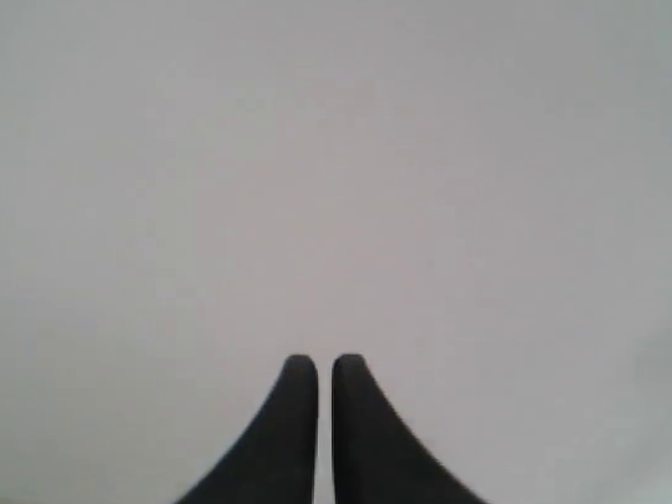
> What's the camera depth reading for point x=96, y=475?
[A] 90.7cm
[B] 53.4cm
B
> Estimate how far from the lens point x=671, y=453 is.
[A] 25.9cm
[B] 39.9cm
[C] 16.8cm
[D] 61.4cm
D
> How far is point x=274, y=86 from where the picture was taken?
[A] 116.7cm
[B] 193.5cm
[C] 70.3cm
[D] 42.4cm
D
